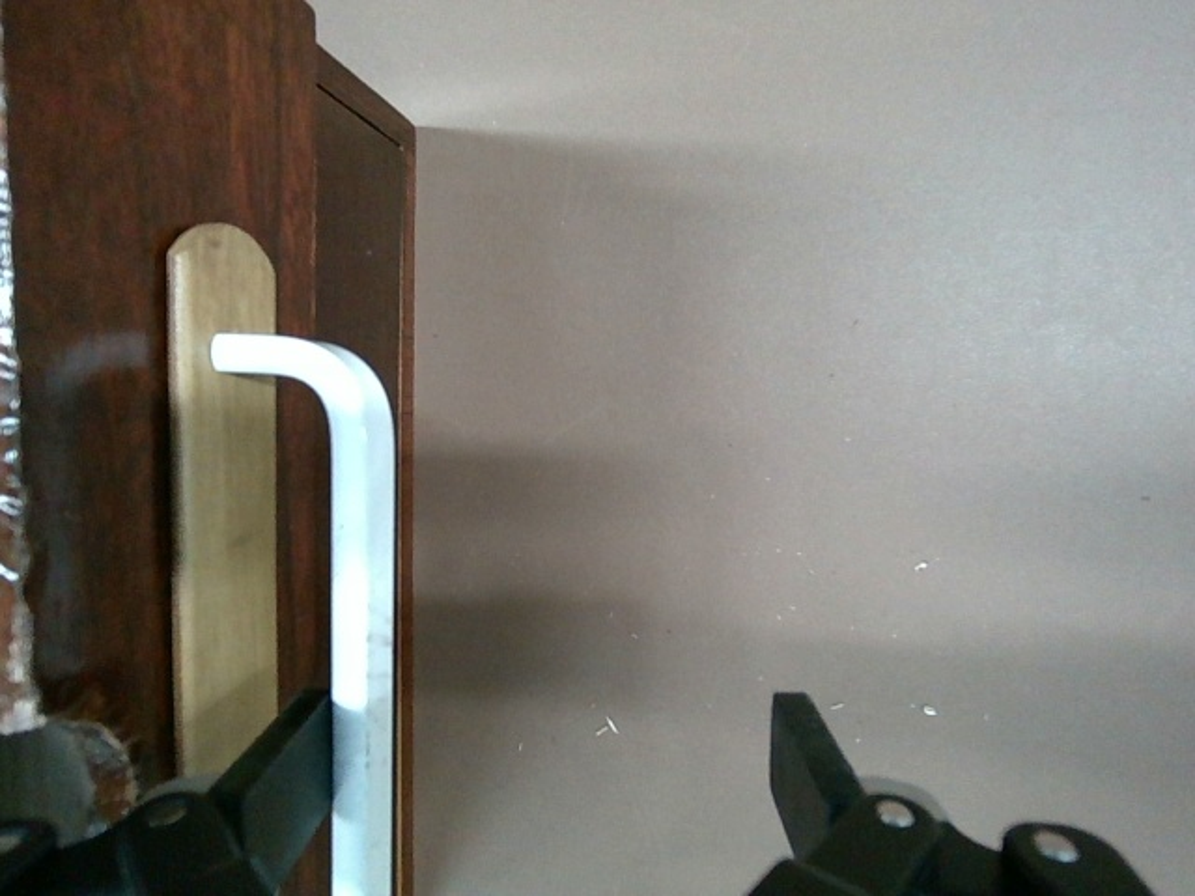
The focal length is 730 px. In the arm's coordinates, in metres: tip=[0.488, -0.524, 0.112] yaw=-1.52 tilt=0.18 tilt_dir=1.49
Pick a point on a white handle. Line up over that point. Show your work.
White handle: at (350, 392)
Where the gripper would land: (632, 593)
Gap right in the picture ≈ -0.031 m
Gap up in the picture ≈ 0.077 m
Picture right, in the arm's axes = (cos(yaw), sin(yaw)) = (cos(-1.52), sin(-1.52)) = (0.051, -0.999)
Picture up, in the arm's axes = (-sin(yaw), cos(yaw)) = (0.999, 0.051)
Move = gap right * picture right + gap up * picture up = -0.031 * (0.051, -0.999) + 0.077 * (0.999, 0.051) = (0.075, 0.035) m
Goal = tip + move = (0.488, -0.524) + (0.075, 0.035) = (0.563, -0.489) m
Length of the move = sqrt(0.075^2 + 0.035^2) = 0.083 m
Lined up before moving (within 0.02 m)? 0.083 >= 0.02, so no
